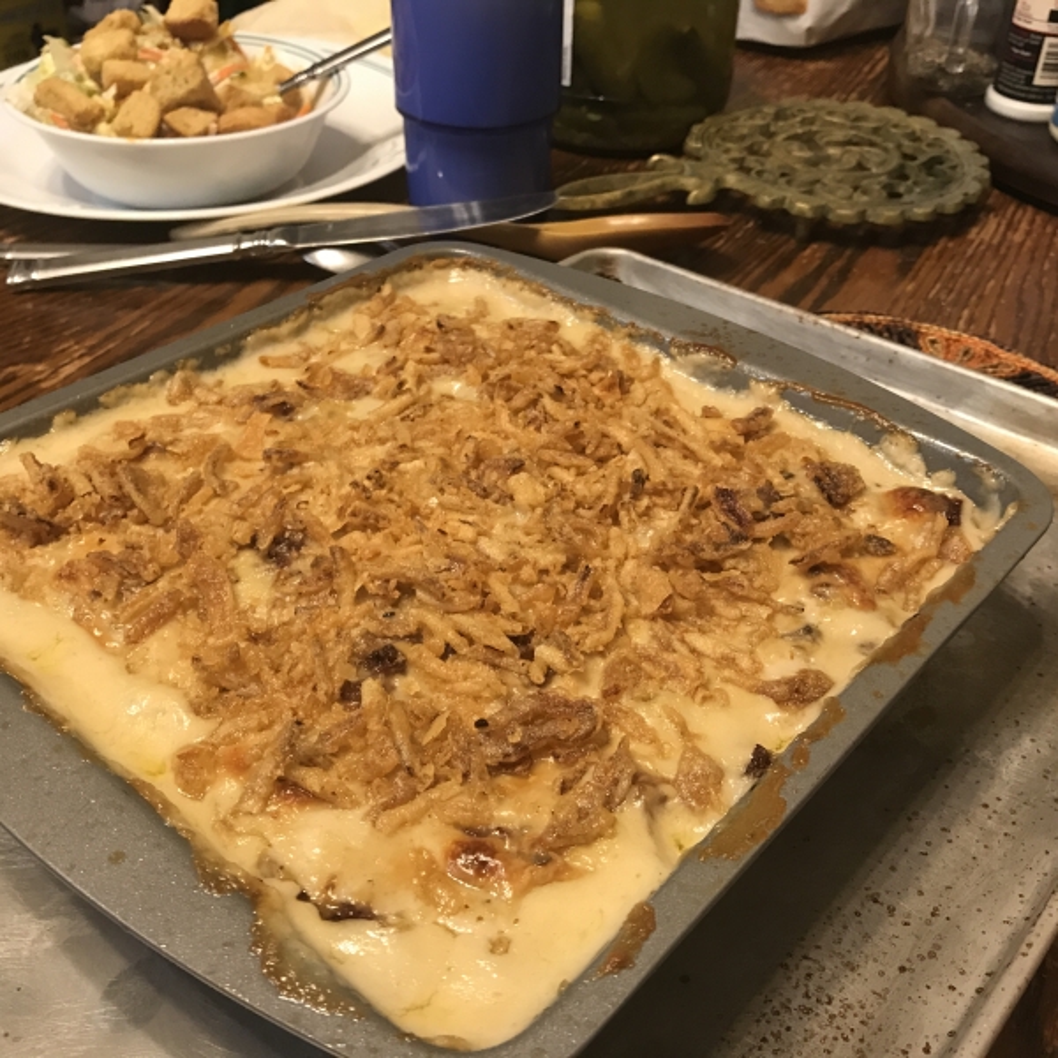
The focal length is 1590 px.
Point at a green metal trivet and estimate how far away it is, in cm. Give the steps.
Location: (808, 166)
Edge pixels: (561, 187), (984, 163)
Apparent span = sqrt((984 - 561)^2 + (187 - 163)^2) = 424 px
Real span ≈ 20.2 cm
Depth = focal length * real span / apparent span = 1590 * 20.2 / 424 = 75.8 cm
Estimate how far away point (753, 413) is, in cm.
58.1
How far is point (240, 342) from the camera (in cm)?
59.7
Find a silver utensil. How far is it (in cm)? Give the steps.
Location: (337, 60)
Edge pixels: (277, 90), (392, 32)
Apparent span = sqrt((392 - 277)^2 + (90 - 32)^2) = 129 px
Real span ≈ 6.1 cm
Depth = focal length * real span / apparent span = 1590 * 6.1 / 129 = 75.2 cm
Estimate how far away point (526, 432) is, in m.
0.574
